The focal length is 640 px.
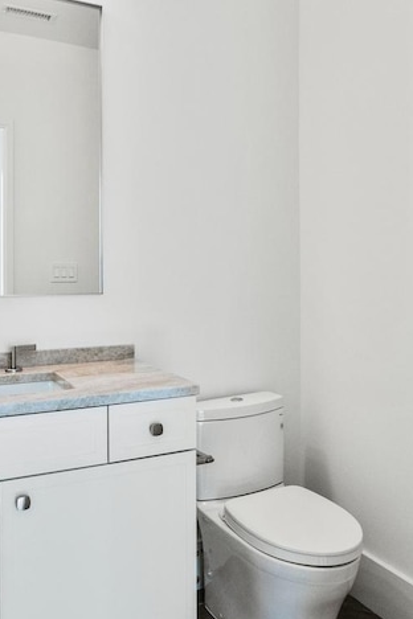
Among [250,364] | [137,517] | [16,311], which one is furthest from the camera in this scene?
[250,364]

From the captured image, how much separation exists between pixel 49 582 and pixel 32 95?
4.77 ft

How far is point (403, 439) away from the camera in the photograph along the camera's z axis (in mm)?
2109

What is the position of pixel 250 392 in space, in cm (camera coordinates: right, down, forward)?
(18, 32, 252)

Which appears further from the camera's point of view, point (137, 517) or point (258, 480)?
point (258, 480)

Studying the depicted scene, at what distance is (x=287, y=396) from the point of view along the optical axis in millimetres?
2612

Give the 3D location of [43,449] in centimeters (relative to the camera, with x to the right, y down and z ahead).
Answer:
(-40, 34, 162)

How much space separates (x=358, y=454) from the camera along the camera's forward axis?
232 centimetres

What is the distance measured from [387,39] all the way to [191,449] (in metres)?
1.49

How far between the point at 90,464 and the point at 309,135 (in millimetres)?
1560

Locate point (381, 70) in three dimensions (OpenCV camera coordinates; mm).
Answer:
(604, -822, 2126)

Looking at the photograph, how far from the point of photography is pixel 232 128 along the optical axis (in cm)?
242

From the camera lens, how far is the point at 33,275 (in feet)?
6.93

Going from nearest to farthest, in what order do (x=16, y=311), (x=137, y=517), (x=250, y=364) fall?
(x=137, y=517)
(x=16, y=311)
(x=250, y=364)

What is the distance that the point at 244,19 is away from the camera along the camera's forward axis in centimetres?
243

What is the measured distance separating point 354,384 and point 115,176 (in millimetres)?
1133

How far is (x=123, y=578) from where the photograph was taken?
68.4 inches

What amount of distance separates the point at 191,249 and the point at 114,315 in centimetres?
38

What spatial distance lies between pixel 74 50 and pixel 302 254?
115 cm

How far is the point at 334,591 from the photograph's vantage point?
180 centimetres

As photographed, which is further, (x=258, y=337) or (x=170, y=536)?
(x=258, y=337)

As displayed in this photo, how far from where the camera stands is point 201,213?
7.79ft

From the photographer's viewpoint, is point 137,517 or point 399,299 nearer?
point 137,517
